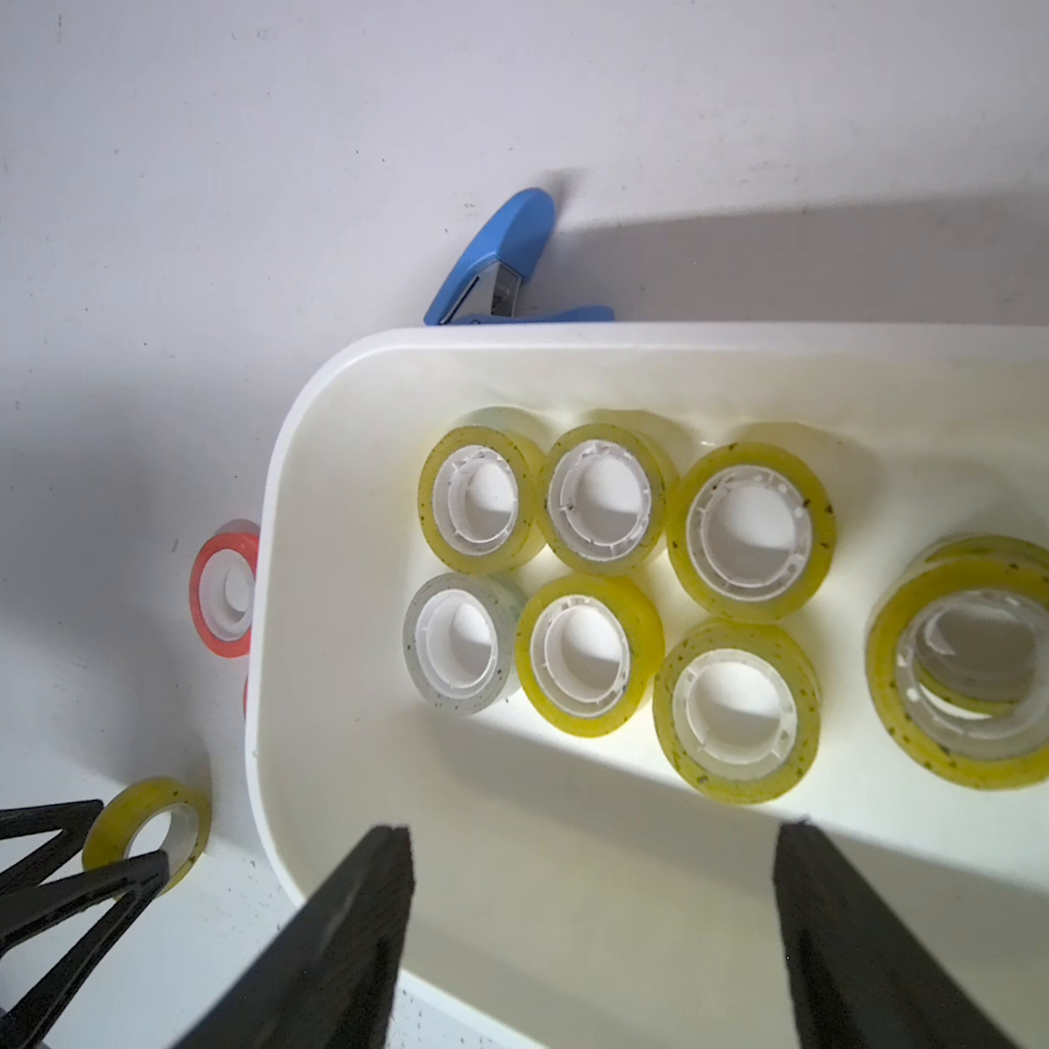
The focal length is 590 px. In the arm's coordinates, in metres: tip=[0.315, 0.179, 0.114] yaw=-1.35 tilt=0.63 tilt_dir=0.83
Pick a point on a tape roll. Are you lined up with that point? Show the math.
Tape roll: pixel (734, 683)
Going straight down, the gripper lands at: (709, 704)
Error right in the image ≈ 0.006 m
Error up in the image ≈ 0.006 m
Image right, in the arm's axes = (cos(yaw), sin(yaw)) = (cos(-1.35), sin(-1.35)) = (0.219, -0.976)
Image up, in the arm's axes = (-sin(yaw), cos(yaw)) = (0.976, 0.219)
Move = error right × image right + error up × image up = 0.006 × (0.219, -0.976) + 0.006 × (0.976, 0.219) = (0.007, -0.005) m
New position = tip + move = (0.315, 0.179) + (0.007, -0.005) = (0.322, 0.174) m
Length of the move = √(0.007² + (-0.005)²) = 0.009 m
Lined up (within 0.02 m)? 0.009 < 0.02, so yes
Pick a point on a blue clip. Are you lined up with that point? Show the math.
Blue clip: pixel (495, 267)
Going straight down, the gripper lands at: (709, 704)
Error right in the image ≈ -0.071 m
Error up in the image ≈ 0.137 m
Image right, in the arm's axes = (cos(yaw), sin(yaw)) = (cos(-1.35), sin(-1.35)) = (0.219, -0.976)
Image up, in the arm's axes = (-sin(yaw), cos(yaw)) = (0.976, 0.219)
Move = error right × image right + error up × image up = -0.071 × (0.219, -0.976) + 0.137 × (0.976, 0.219) = (0.118, 0.099) m
New position = tip + move = (0.315, 0.179) + (0.118, 0.099) = (0.433, 0.278) m
Length of the move = √(0.118² + 0.099²) = 0.154 m
Lined up (within 0.02 m)? 0.154 ≥ 0.02, so no
